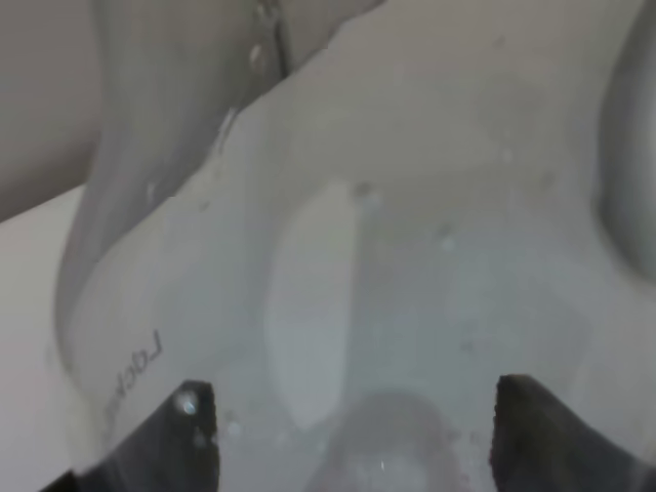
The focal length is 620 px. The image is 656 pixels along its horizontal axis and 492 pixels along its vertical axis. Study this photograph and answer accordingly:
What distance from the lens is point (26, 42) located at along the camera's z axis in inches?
10.28

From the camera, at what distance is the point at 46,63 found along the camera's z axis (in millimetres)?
269

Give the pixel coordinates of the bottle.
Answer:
[410, 257]

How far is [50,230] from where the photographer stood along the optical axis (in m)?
0.240

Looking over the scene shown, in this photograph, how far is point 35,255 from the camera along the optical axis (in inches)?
9.23

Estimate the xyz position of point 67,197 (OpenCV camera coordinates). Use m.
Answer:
(-0.103, -0.018, 0.250)

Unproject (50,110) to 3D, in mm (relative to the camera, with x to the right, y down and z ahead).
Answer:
(-121, -58, 277)

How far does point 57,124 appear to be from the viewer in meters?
0.275

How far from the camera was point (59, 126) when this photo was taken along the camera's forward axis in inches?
10.79

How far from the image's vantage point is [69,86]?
0.277 meters

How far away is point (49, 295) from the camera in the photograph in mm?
226
